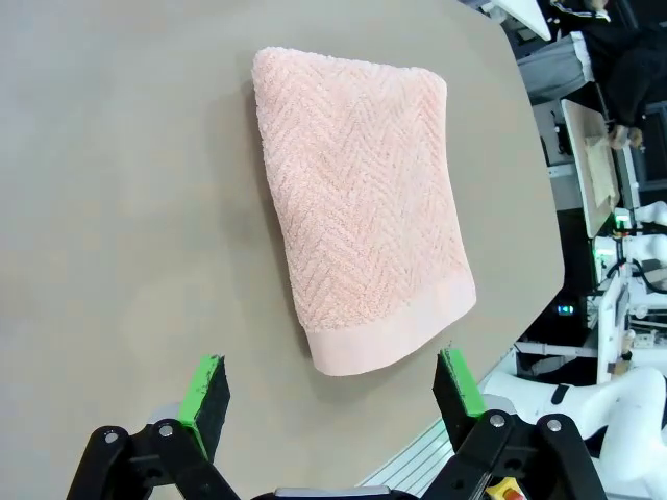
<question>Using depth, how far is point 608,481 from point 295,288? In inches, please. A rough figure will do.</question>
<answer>26 inches</answer>
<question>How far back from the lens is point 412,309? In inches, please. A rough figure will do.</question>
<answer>12 inches</answer>
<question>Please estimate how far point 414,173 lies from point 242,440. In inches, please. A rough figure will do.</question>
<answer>11 inches</answer>
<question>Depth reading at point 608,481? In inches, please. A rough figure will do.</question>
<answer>18 inches</answer>
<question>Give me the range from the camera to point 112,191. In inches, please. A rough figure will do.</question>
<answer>9 inches</answer>
